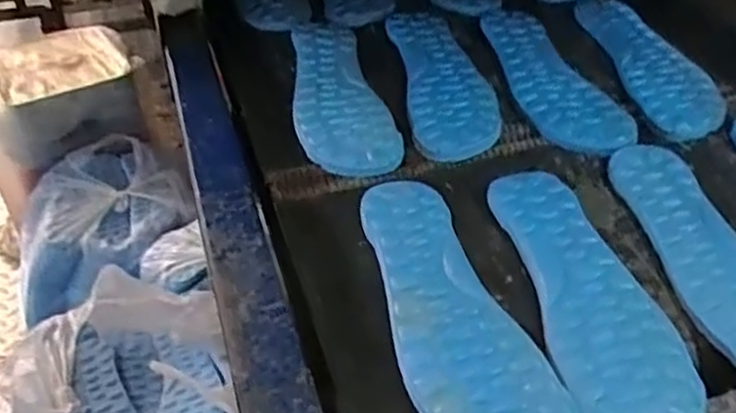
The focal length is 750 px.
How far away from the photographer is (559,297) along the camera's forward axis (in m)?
0.478

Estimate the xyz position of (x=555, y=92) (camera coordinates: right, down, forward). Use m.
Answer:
(0.168, -0.102, 0.663)

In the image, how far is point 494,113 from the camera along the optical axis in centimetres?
64.4

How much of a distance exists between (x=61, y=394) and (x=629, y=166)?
0.616 meters

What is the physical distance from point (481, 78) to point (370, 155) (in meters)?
0.168

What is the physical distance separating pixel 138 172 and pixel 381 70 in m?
0.817

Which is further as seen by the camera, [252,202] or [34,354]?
[34,354]

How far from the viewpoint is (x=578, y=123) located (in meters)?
0.628

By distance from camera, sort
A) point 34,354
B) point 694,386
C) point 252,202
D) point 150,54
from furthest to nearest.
point 150,54 > point 34,354 > point 252,202 > point 694,386

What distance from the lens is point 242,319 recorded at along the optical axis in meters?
0.469

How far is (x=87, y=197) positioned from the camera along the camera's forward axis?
130.6 centimetres

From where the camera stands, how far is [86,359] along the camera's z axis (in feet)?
2.841

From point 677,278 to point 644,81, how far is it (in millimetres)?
253

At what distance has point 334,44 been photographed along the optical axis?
730 mm

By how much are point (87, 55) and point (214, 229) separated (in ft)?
3.324

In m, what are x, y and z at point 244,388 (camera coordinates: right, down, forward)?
(-0.070, 0.104, 0.429)

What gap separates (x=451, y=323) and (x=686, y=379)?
136 mm

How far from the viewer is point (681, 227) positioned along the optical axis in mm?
532

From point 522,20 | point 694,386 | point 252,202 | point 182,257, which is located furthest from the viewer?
point 182,257

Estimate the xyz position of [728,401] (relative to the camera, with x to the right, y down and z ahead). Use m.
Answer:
(0.203, 0.110, 0.421)

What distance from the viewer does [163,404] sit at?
2.689 feet

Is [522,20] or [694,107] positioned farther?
[522,20]

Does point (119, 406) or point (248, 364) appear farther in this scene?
point (119, 406)
